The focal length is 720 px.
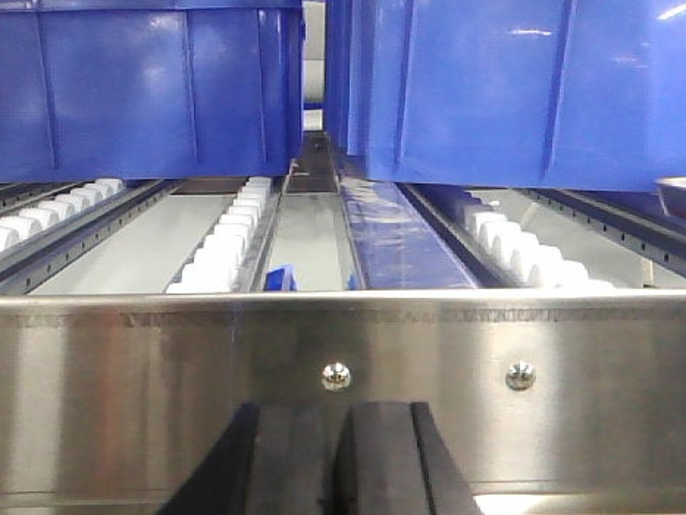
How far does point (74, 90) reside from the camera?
0.68 m

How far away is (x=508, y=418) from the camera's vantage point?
23.5cm

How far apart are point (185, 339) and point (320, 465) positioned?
0.14 metres

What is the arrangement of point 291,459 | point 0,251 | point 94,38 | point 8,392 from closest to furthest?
1. point 291,459
2. point 8,392
3. point 0,251
4. point 94,38

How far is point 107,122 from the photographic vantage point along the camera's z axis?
0.69 meters

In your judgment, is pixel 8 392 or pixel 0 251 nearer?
pixel 8 392

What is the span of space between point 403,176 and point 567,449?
0.950ft

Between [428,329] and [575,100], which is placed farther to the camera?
[575,100]

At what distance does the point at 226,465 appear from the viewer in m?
0.09

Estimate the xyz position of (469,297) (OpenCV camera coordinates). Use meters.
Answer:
(0.039, 0.012, 0.227)

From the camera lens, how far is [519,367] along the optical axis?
23.2cm

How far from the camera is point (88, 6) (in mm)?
648

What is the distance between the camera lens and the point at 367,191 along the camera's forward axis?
1.529 feet

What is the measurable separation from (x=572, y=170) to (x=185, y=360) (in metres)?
0.36

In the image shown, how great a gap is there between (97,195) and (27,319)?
0.43 metres

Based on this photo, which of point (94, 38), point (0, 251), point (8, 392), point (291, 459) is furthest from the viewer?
point (94, 38)

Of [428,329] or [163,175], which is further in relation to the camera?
[163,175]

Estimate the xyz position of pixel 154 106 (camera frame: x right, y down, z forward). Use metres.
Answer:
(-0.181, -0.146, 0.689)

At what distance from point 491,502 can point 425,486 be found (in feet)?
0.53

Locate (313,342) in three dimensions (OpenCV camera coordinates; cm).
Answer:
(-0.9, 2.6, 22.5)

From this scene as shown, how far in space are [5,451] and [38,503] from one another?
0.02 m

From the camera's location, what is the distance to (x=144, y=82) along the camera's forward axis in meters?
0.68

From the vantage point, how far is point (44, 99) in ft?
2.24
